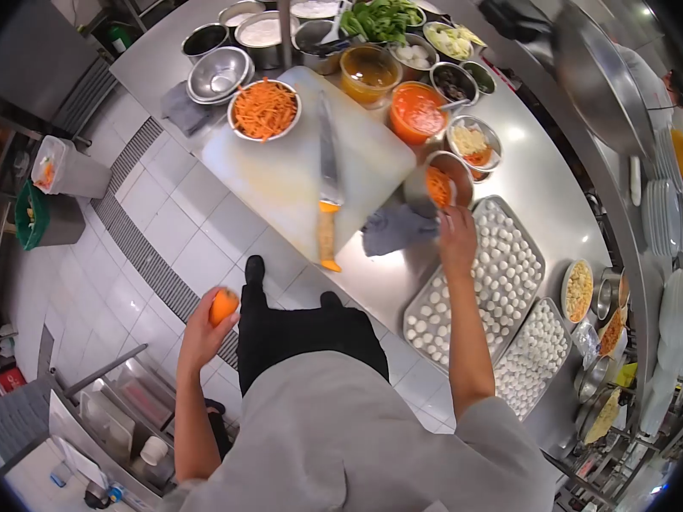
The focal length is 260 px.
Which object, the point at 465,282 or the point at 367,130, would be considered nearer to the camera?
the point at 465,282

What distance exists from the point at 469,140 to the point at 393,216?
0.283 meters

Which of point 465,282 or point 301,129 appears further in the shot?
point 301,129

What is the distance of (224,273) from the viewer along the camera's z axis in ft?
4.387

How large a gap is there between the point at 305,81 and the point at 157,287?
1.340 metres

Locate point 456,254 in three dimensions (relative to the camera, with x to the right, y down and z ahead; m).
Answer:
(0.215, -0.003, 0.457)

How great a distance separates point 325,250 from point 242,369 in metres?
0.347

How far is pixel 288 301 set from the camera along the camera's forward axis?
1339 millimetres

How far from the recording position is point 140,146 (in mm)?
1195

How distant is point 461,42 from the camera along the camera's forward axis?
49.8 centimetres

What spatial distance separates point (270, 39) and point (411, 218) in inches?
23.00

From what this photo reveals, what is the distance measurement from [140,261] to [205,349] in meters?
1.297

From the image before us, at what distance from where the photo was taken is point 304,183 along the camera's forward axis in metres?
0.534

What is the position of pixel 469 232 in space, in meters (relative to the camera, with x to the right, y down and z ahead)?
(0.243, -0.044, 0.455)

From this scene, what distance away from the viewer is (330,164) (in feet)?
1.761

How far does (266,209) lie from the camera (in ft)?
1.775

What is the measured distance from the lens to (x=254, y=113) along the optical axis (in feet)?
1.468

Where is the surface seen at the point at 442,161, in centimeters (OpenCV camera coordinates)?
(22.8, -21.2, 53.6)

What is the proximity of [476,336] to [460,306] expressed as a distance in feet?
0.212

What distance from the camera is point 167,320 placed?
4.056 feet

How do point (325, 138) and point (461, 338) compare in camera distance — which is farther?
point (325, 138)
